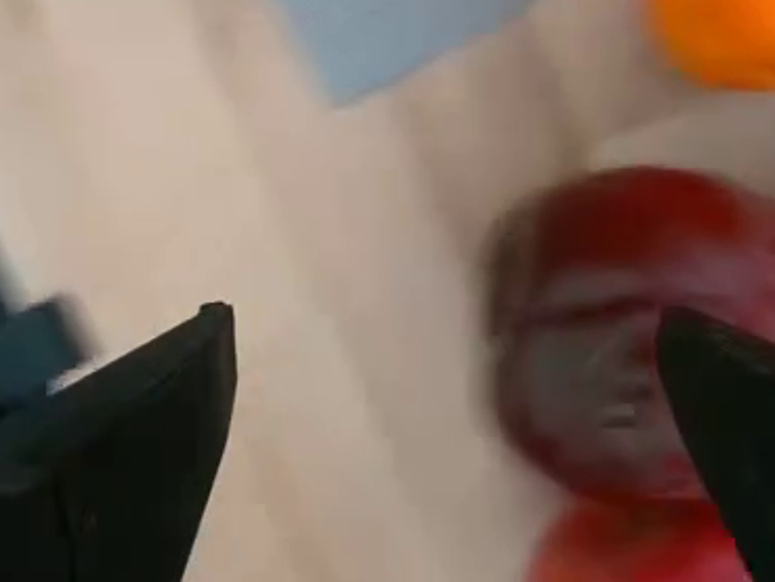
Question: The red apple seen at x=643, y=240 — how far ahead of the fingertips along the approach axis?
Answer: 1.6 inches.

